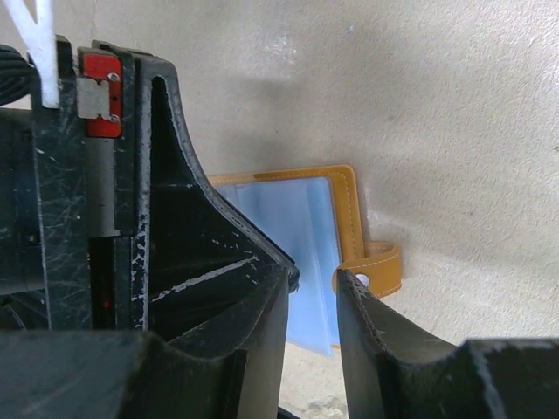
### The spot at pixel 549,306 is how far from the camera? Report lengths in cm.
15.6

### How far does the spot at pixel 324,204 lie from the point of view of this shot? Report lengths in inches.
7.3

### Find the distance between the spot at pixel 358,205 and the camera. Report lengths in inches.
7.4

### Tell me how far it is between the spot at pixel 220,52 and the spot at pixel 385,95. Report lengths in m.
0.094

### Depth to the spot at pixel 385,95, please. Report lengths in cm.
16.9

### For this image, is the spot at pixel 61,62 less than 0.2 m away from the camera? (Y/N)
Y

